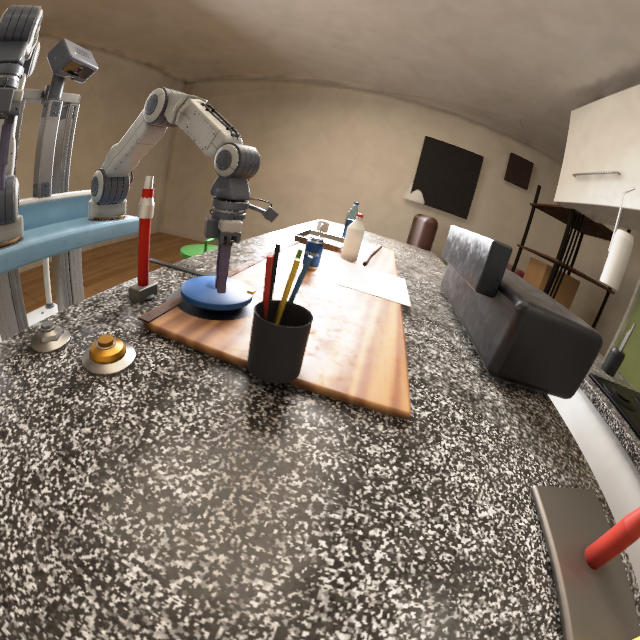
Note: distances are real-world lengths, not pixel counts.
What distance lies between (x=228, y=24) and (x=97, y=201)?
293.5cm

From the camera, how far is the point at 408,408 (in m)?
0.457

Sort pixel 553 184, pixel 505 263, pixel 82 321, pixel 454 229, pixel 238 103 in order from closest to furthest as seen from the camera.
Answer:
pixel 82 321
pixel 505 263
pixel 454 229
pixel 553 184
pixel 238 103

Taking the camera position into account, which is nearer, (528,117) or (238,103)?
(528,117)

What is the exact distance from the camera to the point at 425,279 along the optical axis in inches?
57.51

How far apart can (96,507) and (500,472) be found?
0.548 m

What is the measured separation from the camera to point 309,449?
362mm

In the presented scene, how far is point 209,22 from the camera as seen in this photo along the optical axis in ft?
5.720

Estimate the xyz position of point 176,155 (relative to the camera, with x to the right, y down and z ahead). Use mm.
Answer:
(-2577, -2955, 4296)

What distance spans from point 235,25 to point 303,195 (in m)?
2.669

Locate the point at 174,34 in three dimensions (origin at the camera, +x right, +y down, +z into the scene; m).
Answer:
(-1.652, -3.242, 1.917)

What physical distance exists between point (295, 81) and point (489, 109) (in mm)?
2835

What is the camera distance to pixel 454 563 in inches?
8.99

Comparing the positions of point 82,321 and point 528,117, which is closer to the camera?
point 82,321

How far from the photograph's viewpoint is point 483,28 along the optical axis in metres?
1.158

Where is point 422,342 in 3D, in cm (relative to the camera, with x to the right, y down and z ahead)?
(27.0, 5.9, 74.5)

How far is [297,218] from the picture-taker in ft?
14.243

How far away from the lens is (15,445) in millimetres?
199

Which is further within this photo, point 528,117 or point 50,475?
point 528,117

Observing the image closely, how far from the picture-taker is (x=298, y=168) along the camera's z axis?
4036 mm

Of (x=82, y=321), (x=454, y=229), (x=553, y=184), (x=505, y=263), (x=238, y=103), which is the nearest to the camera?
(x=82, y=321)

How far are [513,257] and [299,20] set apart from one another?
419.7 cm

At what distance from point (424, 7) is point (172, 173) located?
4763 millimetres
